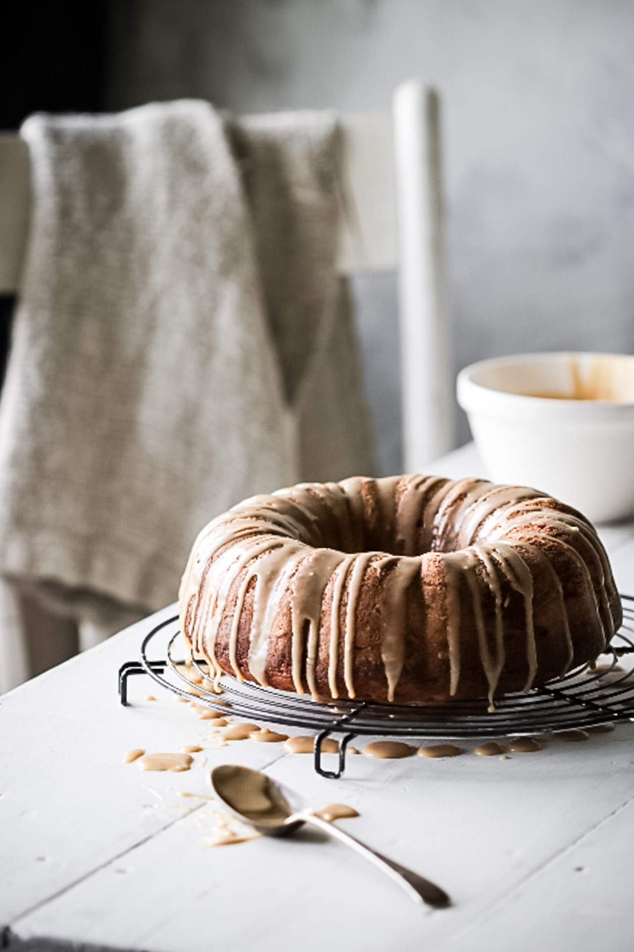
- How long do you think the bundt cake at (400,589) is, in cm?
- about 23.2cm
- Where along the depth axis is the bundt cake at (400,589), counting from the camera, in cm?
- about 94.9cm
